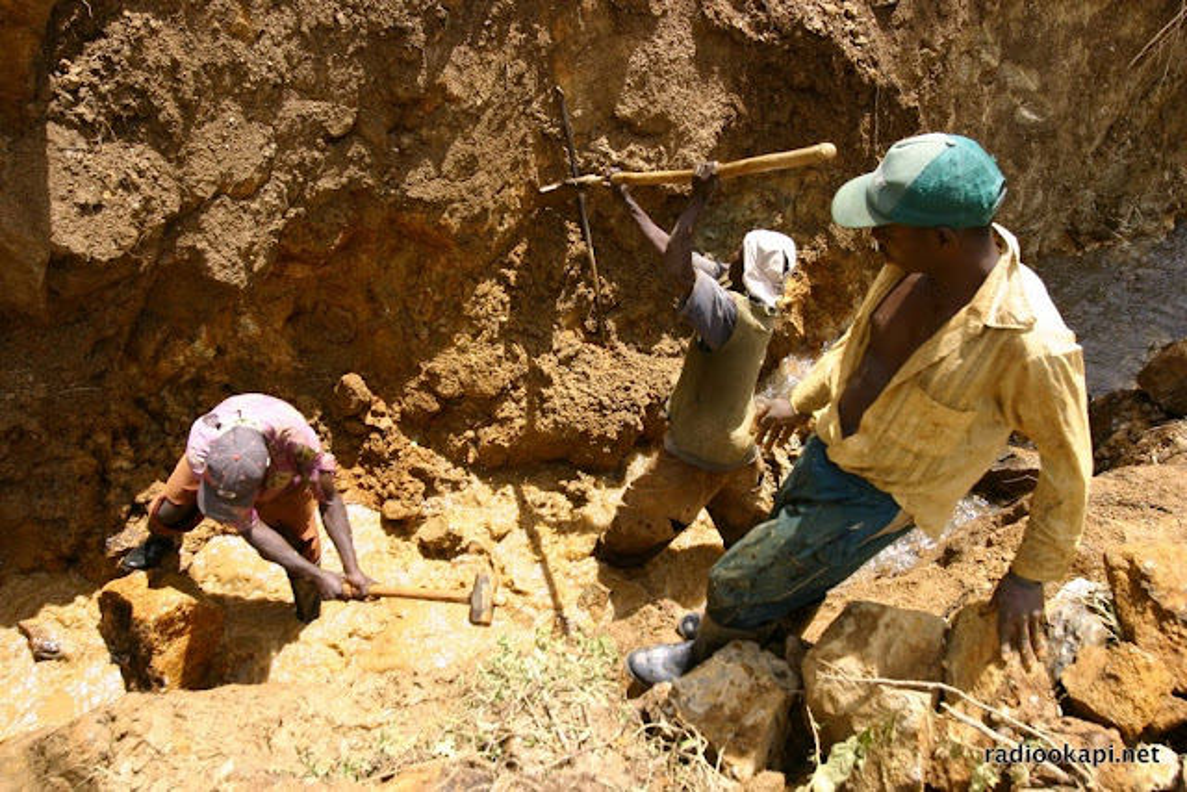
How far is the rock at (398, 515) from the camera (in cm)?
408.6
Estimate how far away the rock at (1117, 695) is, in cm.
208.4
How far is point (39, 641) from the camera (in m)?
3.363
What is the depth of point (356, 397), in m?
4.125
